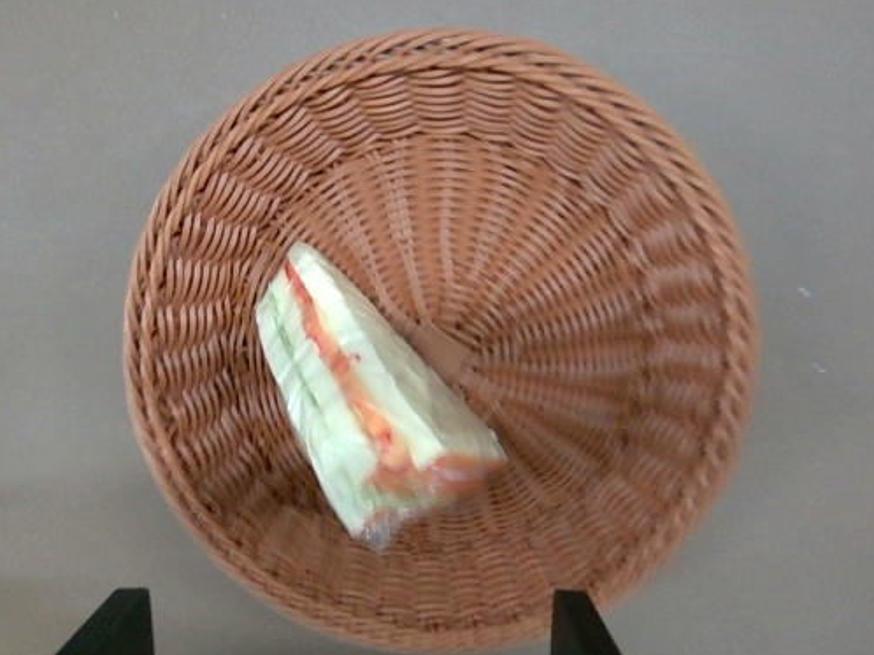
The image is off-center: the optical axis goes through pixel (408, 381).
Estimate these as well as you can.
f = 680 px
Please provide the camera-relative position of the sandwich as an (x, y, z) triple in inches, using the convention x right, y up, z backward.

(-0.6, -0.3, -10.5)

